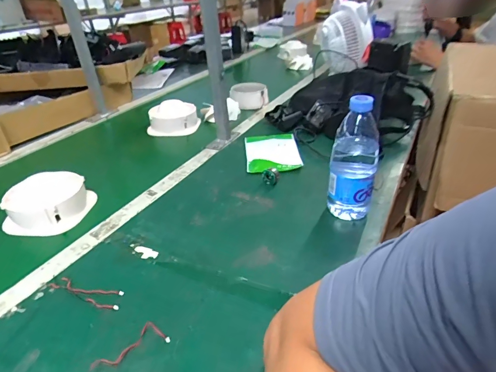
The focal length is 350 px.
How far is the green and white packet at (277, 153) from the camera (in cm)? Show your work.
Opposite edges: (245, 156), (299, 151)
True size ≈ 12.2 cm
Size in pixels = √((299 − 245)² + (156 − 151)²) = 54 px
Depth = focal length × true size / size in pixels = 350 × 12.2 / 54 = 79.1 cm
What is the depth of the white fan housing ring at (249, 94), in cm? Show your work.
Opposite edges: (229, 96), (268, 96)
True size ≈ 12.4 cm
Size in pixels = 268 − 229 = 39 px
Depth = focal length × true size / size in pixels = 350 × 12.4 / 39 = 111.3 cm
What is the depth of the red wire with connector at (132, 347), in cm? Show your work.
Opposite edges: (89, 369), (166, 335)
True size ≈ 9.5 cm
Size in pixels = √((166 − 89)² + (369 − 335)²) = 84 px
Depth = focal length × true size / size in pixels = 350 × 9.5 / 84 = 39.6 cm
